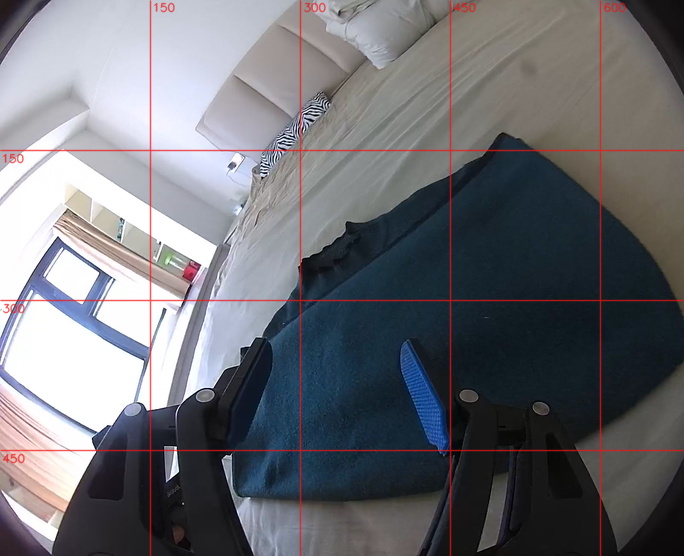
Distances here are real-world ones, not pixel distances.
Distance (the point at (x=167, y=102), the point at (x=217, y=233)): 130.2 cm
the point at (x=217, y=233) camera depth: 224.2 cm
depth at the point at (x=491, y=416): 6.1 cm
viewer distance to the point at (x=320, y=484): 17.1 cm
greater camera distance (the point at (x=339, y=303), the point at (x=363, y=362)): the point at (x=339, y=303)
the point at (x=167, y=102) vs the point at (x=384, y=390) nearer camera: the point at (x=384, y=390)
